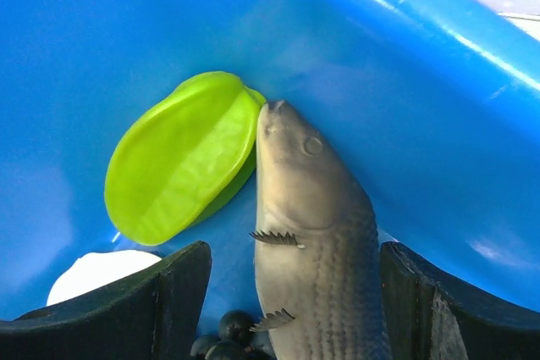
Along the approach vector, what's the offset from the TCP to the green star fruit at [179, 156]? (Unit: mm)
Roughly 39 millimeters ahead of the tips.
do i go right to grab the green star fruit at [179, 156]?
No
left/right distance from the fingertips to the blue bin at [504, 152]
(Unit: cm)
It's 5.6 centimeters to the right.
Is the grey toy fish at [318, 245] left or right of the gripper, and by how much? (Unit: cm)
I'd say 1.0 centimeters to the right.
